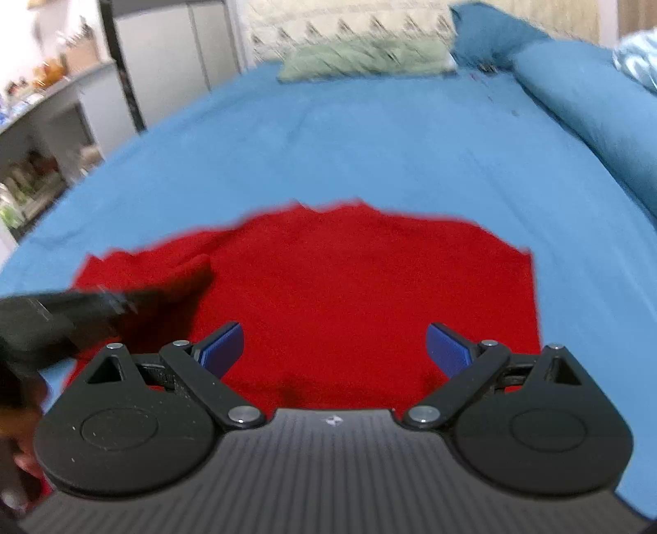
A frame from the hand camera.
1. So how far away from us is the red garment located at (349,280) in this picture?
Approximately 0.256 m.
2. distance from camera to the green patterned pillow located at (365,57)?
Depth: 0.888 m.
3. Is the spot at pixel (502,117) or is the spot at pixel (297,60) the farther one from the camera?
That would be the spot at pixel (297,60).
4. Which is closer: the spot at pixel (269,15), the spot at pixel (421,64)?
Closer: the spot at pixel (421,64)
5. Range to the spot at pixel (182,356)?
It's roughly 0.082 m from the lens.
